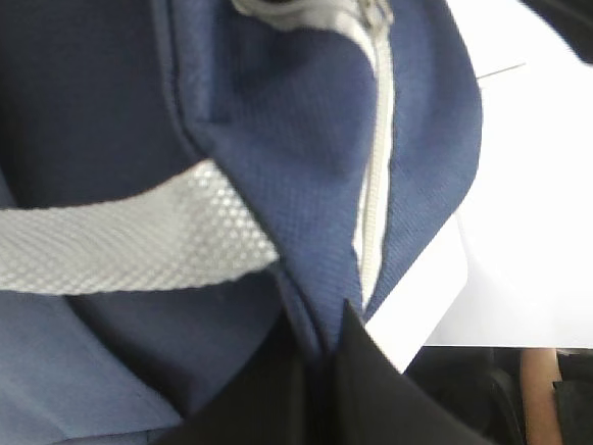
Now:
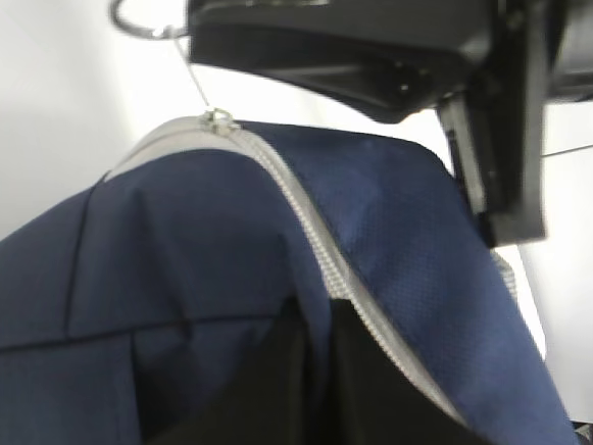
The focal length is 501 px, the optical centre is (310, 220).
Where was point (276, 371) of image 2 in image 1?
on the gripper
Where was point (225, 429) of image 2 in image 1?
on the gripper
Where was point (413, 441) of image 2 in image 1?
on the gripper
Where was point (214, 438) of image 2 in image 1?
on the gripper
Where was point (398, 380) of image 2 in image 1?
on the gripper
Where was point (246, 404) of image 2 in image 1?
on the gripper
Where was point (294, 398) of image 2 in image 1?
on the gripper
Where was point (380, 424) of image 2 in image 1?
on the gripper
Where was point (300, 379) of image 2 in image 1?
on the gripper
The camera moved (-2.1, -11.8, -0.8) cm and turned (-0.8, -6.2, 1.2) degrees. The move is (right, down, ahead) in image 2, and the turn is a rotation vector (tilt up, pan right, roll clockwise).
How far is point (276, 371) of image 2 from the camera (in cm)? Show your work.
Same point in image 1: it moves with the camera, so can't triangulate
Estimated depth ≈ 8.3 cm
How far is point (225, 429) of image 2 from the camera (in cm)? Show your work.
Same point in image 1: it moves with the camera, so can't triangulate
Estimated depth ≈ 6.5 cm
